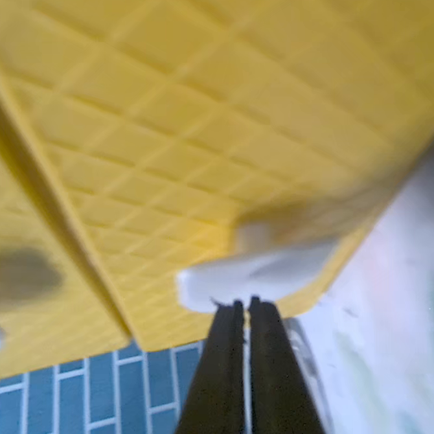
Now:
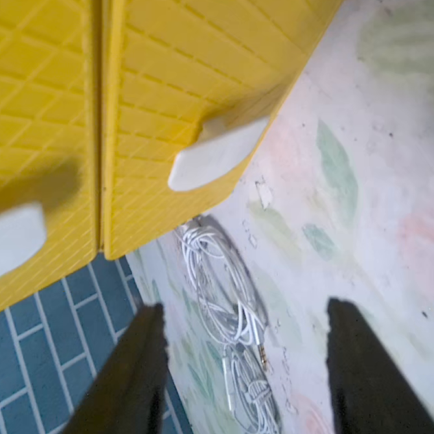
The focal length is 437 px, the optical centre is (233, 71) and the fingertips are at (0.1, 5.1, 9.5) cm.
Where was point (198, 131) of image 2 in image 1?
[232, 237]
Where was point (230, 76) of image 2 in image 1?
[266, 170]
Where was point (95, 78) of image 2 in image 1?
[4, 150]
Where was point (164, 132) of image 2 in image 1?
[171, 231]
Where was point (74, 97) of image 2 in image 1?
out of view
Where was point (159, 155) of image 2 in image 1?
[174, 255]
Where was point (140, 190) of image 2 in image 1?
[162, 290]
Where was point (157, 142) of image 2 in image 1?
[164, 241]
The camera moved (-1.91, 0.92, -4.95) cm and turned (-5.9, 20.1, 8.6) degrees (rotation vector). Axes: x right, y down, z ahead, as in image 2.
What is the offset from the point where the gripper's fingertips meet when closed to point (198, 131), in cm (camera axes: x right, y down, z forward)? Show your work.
In image 1: (232, 237)
Lens distortion: small
With the camera's turn undone = (232, 237) rotated by (5.9, -20.1, -8.6) degrees = (98, 204)
Disparity in x = 98 - 198 = -100 px
Pixels from centre = 98 - 233 = -135 px
Depth = (focal length · move right - pixels from centre · move ahead) / disparity = (437 · (-1.91) - (-135) · (-4.95)) / (-100) = (-834.67 - 668.25) / (-100) = -1502.92 / (-100) = 15.0 cm
Right of the camera ≈ -1.2 cm
Down from the camera ≈ 1.9 cm
Offset = (right, down, depth) - fingertips = (-1.2, 1.9, 15.0) - (0.1, 5.1, 9.5) = (-1.3, -3.2, 5.5) cm
Between the fingers? no
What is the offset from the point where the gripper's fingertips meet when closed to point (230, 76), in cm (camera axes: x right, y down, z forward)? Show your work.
In image 1: (266, 170)
Lens distortion: small
With the camera's turn undone = (266, 170) rotated by (5.9, -20.1, -8.6) degrees = (122, 131)
Disparity in x = 122 - 230 = -108 px
Pixels from centre = 122 - 233 = -111 px
Depth = (focal length · move right - pixels from centre · move ahead) / disparity = (437 · (-1.91) - (-111) · (-4.95)) / (-108) = (-834.67 - 549.45) / (-108) = -1384.12 / (-108) = 12.8 cm
Right of the camera = (x - centre x) · depth / focal length = (230 - 233) · 12.8 / 437 = -0.1 cm
Down from the camera = (y - centre y) · depth / focal length = (76 - 71) · 12.8 / 437 = 0.1 cm
Offset = (right, down, depth) - fingertips = (-0.1, 0.1, 12.8) - (0.1, 5.1, 9.5) = (-0.2, -5.0, 3.3) cm
Between the fingers? no
